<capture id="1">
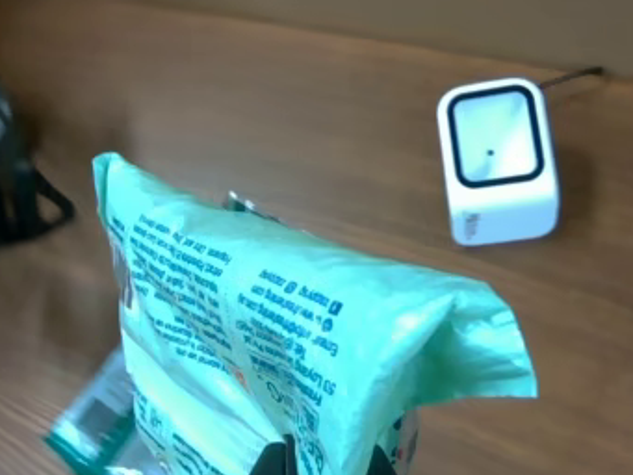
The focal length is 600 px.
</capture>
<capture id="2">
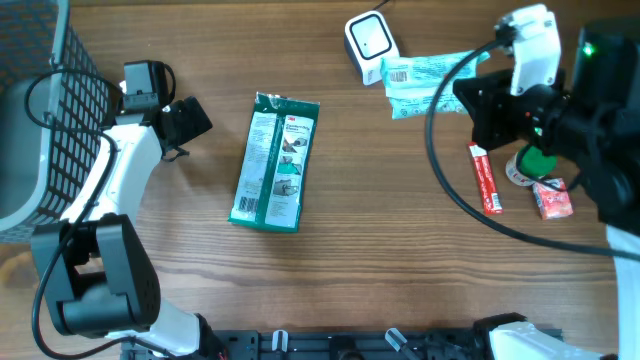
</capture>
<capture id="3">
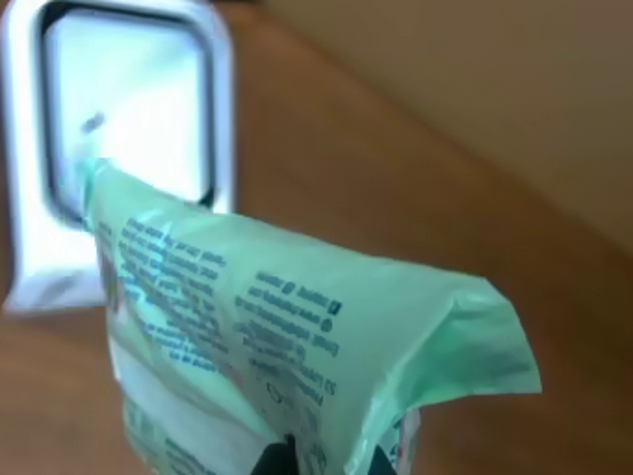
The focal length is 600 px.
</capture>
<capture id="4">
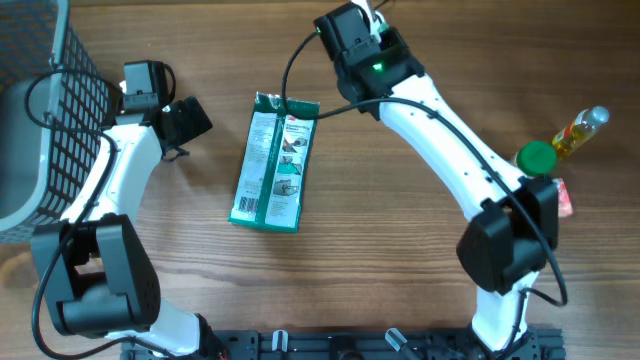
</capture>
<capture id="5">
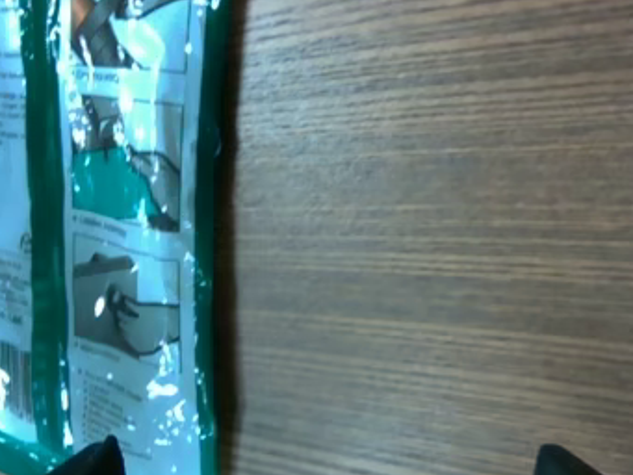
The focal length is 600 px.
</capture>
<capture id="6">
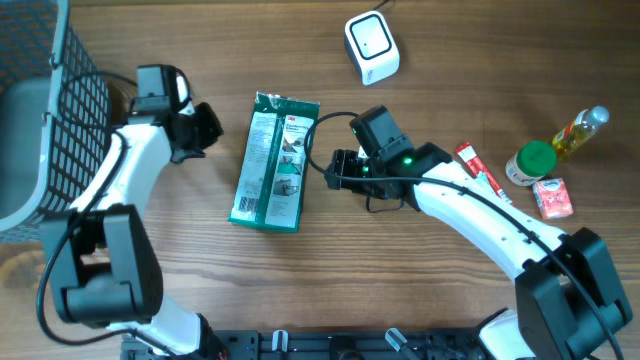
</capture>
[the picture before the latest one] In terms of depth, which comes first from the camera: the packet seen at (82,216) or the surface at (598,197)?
surface at (598,197)
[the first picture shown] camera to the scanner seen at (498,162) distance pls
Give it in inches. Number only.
19.8
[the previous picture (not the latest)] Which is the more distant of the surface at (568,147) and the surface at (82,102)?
surface at (82,102)
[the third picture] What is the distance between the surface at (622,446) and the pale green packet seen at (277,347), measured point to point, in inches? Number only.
22.2
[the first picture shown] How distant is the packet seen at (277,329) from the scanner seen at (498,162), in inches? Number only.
17.6
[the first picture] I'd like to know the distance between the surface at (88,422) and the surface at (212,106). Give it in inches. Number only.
14.5
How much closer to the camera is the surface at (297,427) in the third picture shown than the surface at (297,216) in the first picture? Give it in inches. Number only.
20.4
